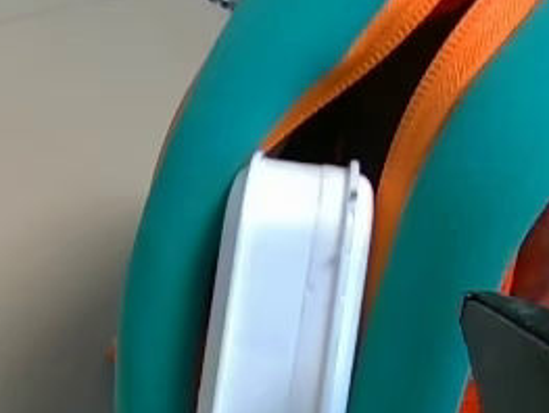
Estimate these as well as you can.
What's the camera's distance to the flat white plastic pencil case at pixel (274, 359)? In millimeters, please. 163
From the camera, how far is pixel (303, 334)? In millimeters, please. 163
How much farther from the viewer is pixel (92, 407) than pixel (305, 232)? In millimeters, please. 190
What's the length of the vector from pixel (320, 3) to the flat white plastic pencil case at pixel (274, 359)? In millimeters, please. 76
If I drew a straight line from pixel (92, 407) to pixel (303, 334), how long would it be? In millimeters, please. 219
